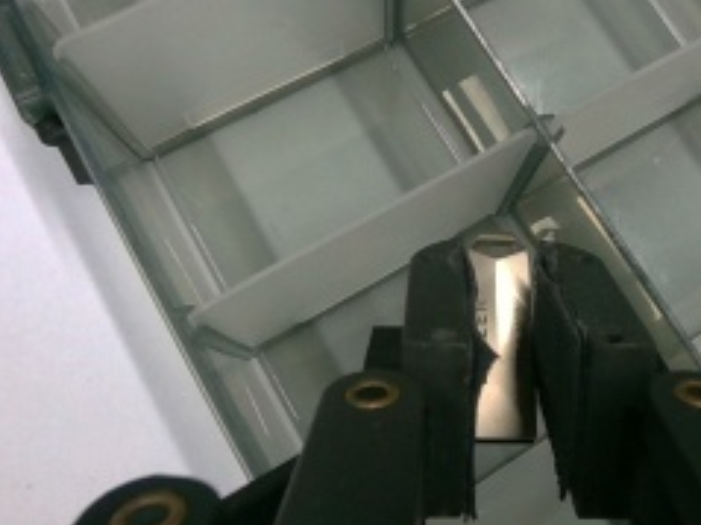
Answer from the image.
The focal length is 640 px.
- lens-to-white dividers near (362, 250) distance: 10.7 centimetres
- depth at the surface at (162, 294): 9.6 centimetres
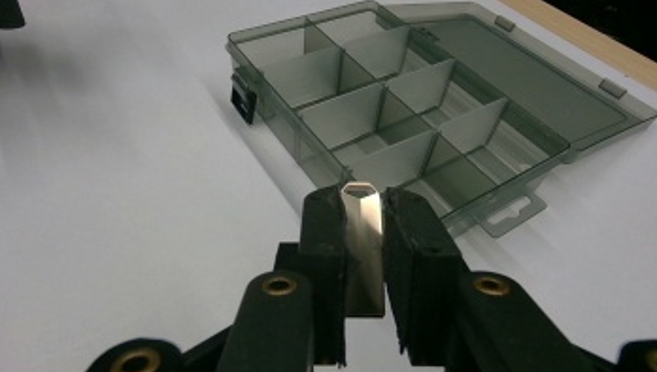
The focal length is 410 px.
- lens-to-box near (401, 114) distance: 25.7 centimetres
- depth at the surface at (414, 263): 7.4 centimetres
